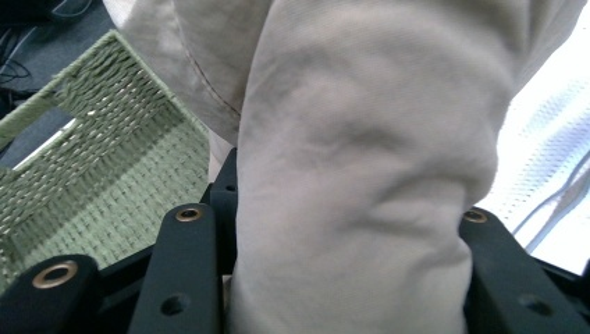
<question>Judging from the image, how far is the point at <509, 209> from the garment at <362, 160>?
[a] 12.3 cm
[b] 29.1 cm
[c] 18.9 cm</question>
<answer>[b] 29.1 cm</answer>
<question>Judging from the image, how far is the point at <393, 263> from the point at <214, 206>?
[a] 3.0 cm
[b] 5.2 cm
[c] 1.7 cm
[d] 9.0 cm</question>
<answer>[b] 5.2 cm</answer>
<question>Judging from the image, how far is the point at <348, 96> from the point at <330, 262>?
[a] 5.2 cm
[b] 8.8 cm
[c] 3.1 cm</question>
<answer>[c] 3.1 cm</answer>
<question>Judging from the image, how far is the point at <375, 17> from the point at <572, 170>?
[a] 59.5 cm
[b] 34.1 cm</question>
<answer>[b] 34.1 cm</answer>
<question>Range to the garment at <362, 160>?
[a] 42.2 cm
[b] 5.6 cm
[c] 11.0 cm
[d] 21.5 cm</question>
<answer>[b] 5.6 cm</answer>
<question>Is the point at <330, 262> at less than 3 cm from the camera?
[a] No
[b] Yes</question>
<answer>[a] No</answer>
